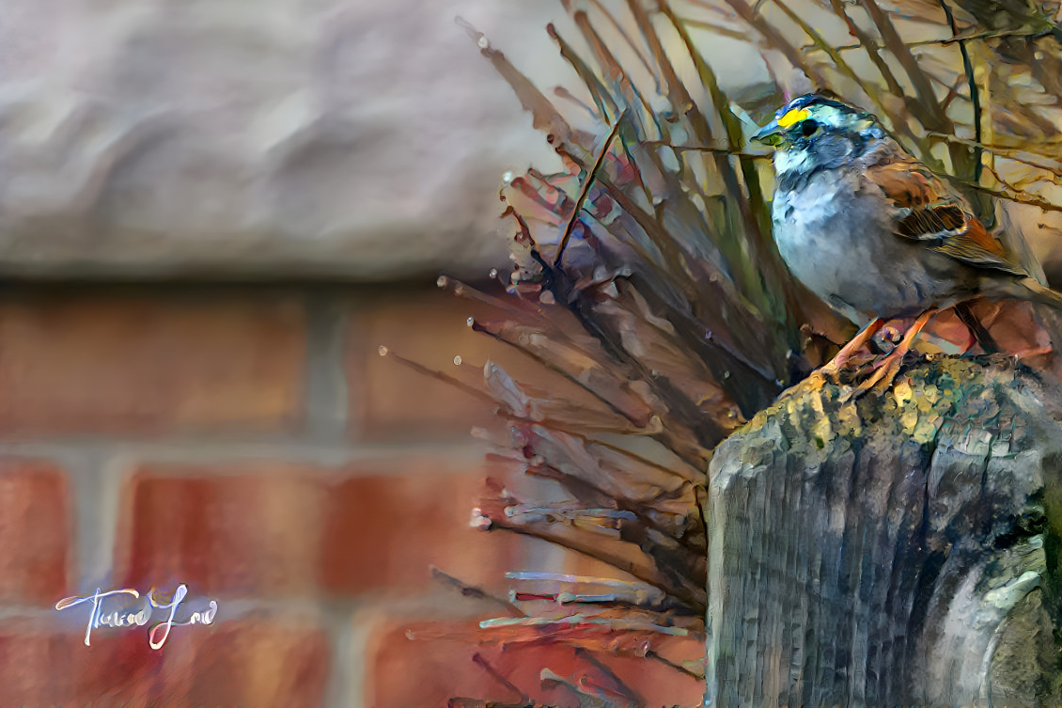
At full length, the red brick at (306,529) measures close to 20 cm.
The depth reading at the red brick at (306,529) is 84 cm.
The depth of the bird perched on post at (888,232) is 60 cm.
